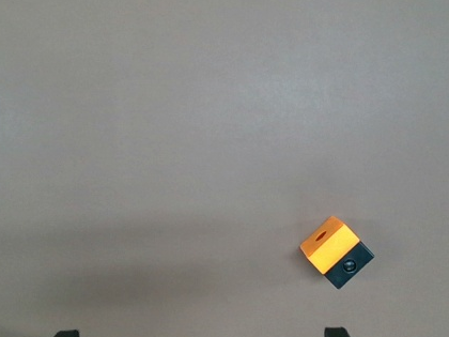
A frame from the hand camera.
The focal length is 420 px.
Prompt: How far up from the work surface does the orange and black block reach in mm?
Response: 78 mm

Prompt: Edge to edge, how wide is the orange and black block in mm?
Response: 73 mm

